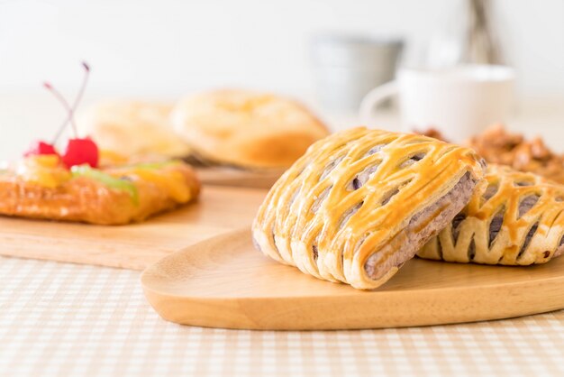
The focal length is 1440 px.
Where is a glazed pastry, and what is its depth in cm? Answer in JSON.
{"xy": [364, 204], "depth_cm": 62.2}
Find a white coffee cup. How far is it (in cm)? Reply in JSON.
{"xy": [448, 99], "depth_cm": 94.6}
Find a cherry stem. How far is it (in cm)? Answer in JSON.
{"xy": [68, 105], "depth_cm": 78.8}
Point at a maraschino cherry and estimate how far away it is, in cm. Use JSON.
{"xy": [76, 143], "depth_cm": 76.9}
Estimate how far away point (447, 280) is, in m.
0.640
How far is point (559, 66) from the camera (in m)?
1.229
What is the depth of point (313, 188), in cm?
64.2
